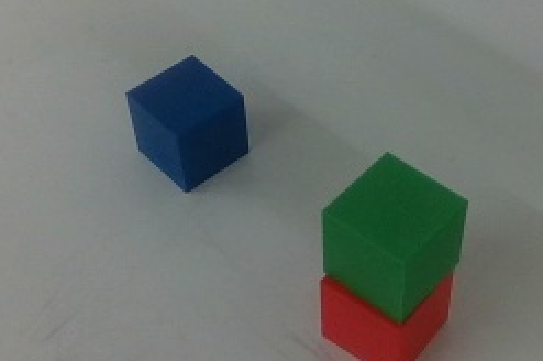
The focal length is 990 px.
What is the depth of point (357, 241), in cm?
45.9
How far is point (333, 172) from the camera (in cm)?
61.0
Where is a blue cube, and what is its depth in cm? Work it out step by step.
Position in the image: (183, 104)
Endpoints: (143, 151), (238, 90)
Size in pixels = √((238 − 143)² + (151 − 90)²) = 113 px
Physical size ≈ 7.0 cm
Depth = focal length × physical size / size in pixels = 990 × 7.0 / 113 = 61.3 cm
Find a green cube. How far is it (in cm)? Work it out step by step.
Position in the image: (394, 219)
Endpoints: (351, 291), (432, 178)
Size in pixels = √((432 − 351)² + (291 − 178)²) = 139 px
Physical size ≈ 6.7 cm
Depth = focal length × physical size / size in pixels = 990 × 6.7 / 139 = 47.7 cm
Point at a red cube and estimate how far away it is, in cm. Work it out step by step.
Position in the image: (383, 340)
Endpoints: (322, 328), (440, 326)
Size in pixels = √((440 − 322)² + (328 − 326)²) = 118 px
Physical size ≈ 6.3 cm
Depth = focal length × physical size / size in pixels = 990 × 6.3 / 118 = 52.9 cm
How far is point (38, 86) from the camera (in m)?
0.66
